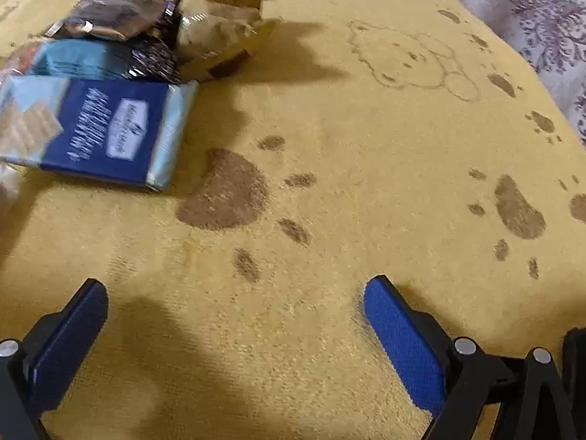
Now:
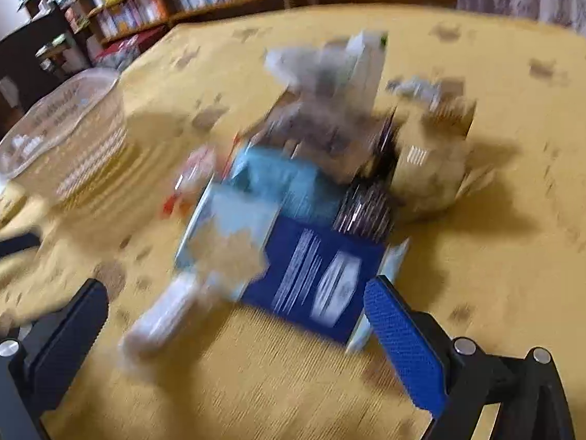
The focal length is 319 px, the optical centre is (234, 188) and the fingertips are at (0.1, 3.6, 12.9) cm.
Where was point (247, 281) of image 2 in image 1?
[43, 146]
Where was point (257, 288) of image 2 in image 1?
[54, 148]
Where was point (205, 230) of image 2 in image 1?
[4, 114]
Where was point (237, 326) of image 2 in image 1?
[45, 202]
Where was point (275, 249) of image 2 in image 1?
[66, 111]
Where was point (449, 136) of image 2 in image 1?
[235, 5]
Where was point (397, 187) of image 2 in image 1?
[181, 46]
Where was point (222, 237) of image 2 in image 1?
[19, 115]
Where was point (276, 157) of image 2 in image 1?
[68, 41]
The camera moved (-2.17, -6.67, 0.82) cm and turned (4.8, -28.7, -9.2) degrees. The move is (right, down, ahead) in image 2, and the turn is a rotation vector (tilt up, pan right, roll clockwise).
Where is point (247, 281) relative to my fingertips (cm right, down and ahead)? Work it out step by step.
Same point in image 1: (43, 146)
Lens distortion: too large to triangulate
Depth by eye ≈ 16.4 cm
Right of the camera = (x − centre x) × depth ÷ focal length = (247 − 234) × 16.4 ÷ 319 = 0.7 cm
Down from the camera = (y − centre y) × depth ÷ focal length = (281 − 188) × 16.4 ÷ 319 = 4.8 cm
From the fingertips = (right, down, depth) − fingertips = (0.7, 4.8, 16.4) − (0.1, 3.6, 12.9) = (0.6, 1.2, 3.5) cm
Would closing now pinch that exact spot? no
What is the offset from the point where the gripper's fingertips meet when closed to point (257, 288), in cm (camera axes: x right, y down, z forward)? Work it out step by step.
Same point in image 1: (54, 148)
Lens distortion: too large to triangulate
Depth by eye ≈ 16.1 cm
Right of the camera ≈ 1.2 cm
Down from the camera ≈ 5.2 cm
From the fingertips = (right, down, depth) − fingertips = (1.2, 5.2, 16.1) − (0.1, 3.6, 12.9) = (1.1, 1.6, 3.2) cm
Would closing now pinch that exact spot? no
